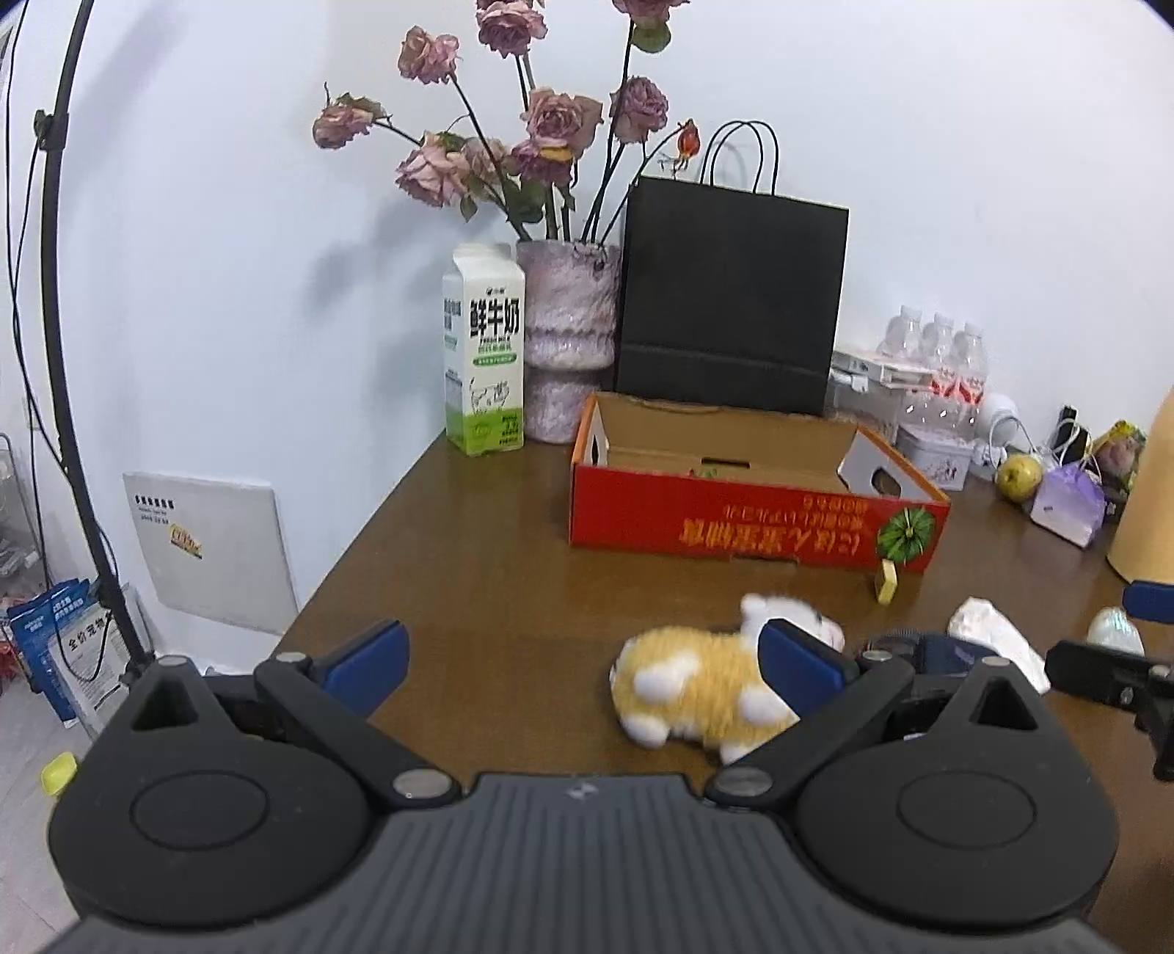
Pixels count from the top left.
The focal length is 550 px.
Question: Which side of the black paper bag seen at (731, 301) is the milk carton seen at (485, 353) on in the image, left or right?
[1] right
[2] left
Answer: 2

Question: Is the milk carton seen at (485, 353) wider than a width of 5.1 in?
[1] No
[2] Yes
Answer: 1

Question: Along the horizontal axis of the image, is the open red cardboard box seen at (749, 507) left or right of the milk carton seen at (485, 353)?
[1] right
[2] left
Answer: 1

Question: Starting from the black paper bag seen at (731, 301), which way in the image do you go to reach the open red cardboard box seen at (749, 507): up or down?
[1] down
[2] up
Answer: 1

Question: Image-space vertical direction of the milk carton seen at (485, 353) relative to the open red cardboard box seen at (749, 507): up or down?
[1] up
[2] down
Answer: 1

